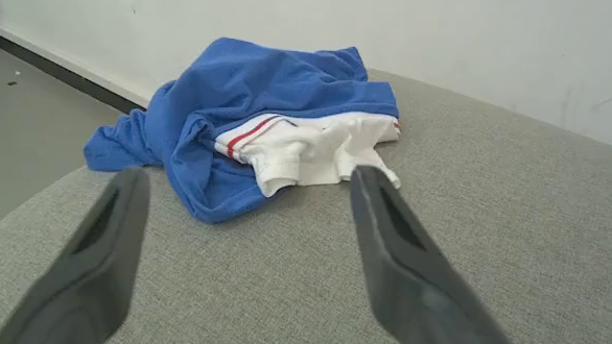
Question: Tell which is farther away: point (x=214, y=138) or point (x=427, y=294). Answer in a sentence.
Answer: Point (x=214, y=138) sits farther back.

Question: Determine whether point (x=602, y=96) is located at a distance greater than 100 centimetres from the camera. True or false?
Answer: False

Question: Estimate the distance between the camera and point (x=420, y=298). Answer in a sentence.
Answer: The camera is 7.7 centimetres from point (x=420, y=298).

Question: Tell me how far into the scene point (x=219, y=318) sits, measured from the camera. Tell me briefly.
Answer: Looks like 28.8 centimetres.

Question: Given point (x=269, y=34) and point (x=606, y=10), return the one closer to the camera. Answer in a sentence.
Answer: Point (x=606, y=10) is closest.

